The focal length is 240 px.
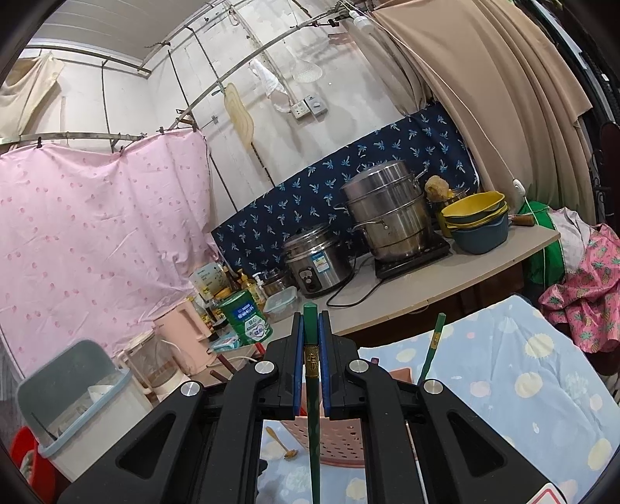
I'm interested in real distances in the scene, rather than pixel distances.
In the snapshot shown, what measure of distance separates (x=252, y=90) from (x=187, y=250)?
1.01 m

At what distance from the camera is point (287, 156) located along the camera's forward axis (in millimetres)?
1228

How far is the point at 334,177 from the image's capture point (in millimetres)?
1096

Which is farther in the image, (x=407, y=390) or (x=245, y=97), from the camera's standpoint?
(x=245, y=97)

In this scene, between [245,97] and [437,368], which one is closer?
[437,368]

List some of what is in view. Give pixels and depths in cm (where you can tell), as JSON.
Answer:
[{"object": "bin", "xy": [78, 403]}, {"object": "holder", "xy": [333, 438], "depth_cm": 24.2}, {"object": "green chopstick", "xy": [312, 407], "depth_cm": 10.2}, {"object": "steamer pot", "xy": [391, 213], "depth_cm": 73.3}]

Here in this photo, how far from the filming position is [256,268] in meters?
1.39

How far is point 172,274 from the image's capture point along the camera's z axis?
40.68 inches

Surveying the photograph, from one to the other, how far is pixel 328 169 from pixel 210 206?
30.40 inches

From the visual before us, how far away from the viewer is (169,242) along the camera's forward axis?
1063 mm

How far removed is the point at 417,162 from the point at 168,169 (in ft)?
4.18

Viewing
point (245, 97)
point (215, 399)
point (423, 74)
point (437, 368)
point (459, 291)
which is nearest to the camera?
point (215, 399)

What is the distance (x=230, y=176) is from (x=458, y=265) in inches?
50.40

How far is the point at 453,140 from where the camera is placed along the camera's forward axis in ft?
2.76

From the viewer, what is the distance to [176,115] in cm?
121.1

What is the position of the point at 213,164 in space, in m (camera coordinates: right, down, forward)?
(-0.613, -0.600, 1.331)

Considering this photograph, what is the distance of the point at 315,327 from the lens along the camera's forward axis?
113 mm

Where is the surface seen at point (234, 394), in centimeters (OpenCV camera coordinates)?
(-2.4, 4.1, 6.3)
